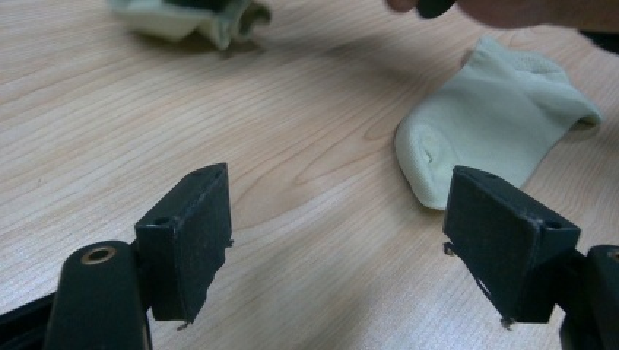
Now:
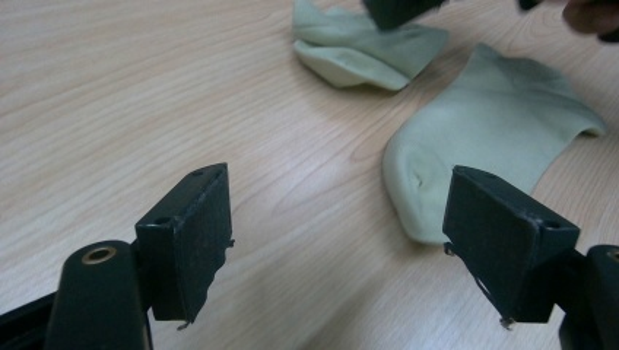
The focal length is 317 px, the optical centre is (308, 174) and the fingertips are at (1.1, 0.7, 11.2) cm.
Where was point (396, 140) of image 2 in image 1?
[406, 122]
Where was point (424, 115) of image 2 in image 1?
[432, 100]
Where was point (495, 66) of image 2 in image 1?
[498, 59]
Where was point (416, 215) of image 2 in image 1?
[428, 186]
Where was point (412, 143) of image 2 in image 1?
[423, 123]
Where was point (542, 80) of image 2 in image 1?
[542, 73]
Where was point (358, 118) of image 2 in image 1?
[372, 101]
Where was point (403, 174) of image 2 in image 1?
[415, 150]
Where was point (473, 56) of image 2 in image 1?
[478, 48]
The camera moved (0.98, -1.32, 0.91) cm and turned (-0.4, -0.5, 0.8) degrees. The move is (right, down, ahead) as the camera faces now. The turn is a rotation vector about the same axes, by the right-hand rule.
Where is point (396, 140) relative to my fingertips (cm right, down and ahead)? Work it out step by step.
Same point in image 1: (406, 122)
Lens distortion: small
With the camera's turn undone = (406, 122) rotated by (0.4, 0.5, -0.8) degrees = (408, 118)
Parallax in y = 118 - 140 = -22 px
Pixels from centre = 118 - 174 = -56 px
Depth = (focal length · move down - pixels from centre · move ahead) / parallax = (317 · (-1.32) - (-56) · 0.91) / (-22) = (-418.44 - (-50.96)) / (-22) = -367.48 / (-22) = 16.7 cm
Right of the camera = (x - centre x) · depth / focal length = (396 - 308) · 16.7 / 317 = 4.6 cm
Down from the camera = (y - centre y) · depth / focal length = (140 - 174) · 16.7 / 317 = -1.8 cm
Offset = (right, down, depth) - fingertips = (4.6, -1.8, 16.7) - (1.1, 0.7, 11.2) = (3.5, -2.5, 5.5) cm
Between the fingers? no
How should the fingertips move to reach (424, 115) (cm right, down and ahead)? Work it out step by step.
Same point in image 1: (432, 100)
Lens distortion: small
With the camera's turn undone = (432, 100) rotated by (0.4, 0.5, -0.8) degrees = (434, 96)
Parallax in y = 96 - 115 = -19 px
Pixels from centre = 96 - 174 = -78 px
Depth = (focal length · move down - pixels from centre · move ahead) / parallax = (317 · (-1.32) - (-78) · 0.91) / (-19) = (-418.44 - (-70.98)) / (-19) = -347.46 / (-19) = 18.3 cm
Right of the camera = (x - centre x) · depth / focal length = (424 - 308) · 18.3 / 317 = 6.7 cm
Down from the camera = (y - centre y) · depth / focal length = (115 - 174) · 18.3 / 317 = -3.4 cm
Offset = (right, down, depth) - fingertips = (6.7, -3.4, 18.3) - (1.1, 0.7, 11.2) = (5.6, -4.1, 7.1) cm
Between the fingers? no
